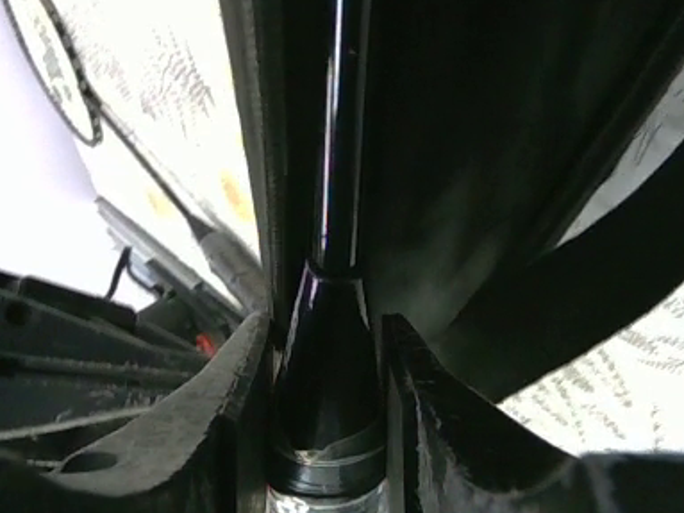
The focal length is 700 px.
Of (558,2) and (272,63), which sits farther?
(558,2)

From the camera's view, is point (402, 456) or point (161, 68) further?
point (161, 68)

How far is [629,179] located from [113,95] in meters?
0.474

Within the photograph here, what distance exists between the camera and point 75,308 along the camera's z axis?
0.813 feet

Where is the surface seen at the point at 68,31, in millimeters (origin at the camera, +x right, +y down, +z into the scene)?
(-232, -191, 583)

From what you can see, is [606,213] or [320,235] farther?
[606,213]

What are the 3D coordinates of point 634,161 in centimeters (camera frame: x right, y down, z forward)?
(6.9, -2.2, 16.5)

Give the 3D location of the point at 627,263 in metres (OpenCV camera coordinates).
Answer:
(0.073, 0.002, 0.180)

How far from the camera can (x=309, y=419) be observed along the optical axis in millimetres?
124

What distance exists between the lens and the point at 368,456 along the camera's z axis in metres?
0.128

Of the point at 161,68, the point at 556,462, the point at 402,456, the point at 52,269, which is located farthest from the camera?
the point at 52,269

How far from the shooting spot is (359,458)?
0.127m

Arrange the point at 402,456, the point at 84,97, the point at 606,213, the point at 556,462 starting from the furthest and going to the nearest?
1. the point at 84,97
2. the point at 606,213
3. the point at 402,456
4. the point at 556,462

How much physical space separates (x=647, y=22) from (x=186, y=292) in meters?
0.560

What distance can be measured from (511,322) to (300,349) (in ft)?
0.314

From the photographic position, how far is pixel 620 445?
0.225m

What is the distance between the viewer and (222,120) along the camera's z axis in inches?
15.00

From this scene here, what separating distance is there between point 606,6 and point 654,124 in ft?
0.114

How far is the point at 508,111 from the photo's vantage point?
0.498 feet

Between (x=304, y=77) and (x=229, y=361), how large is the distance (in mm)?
46

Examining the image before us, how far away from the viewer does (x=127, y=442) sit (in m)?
0.080

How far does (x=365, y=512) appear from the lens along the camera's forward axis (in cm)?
13.2

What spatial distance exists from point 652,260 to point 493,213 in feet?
0.136
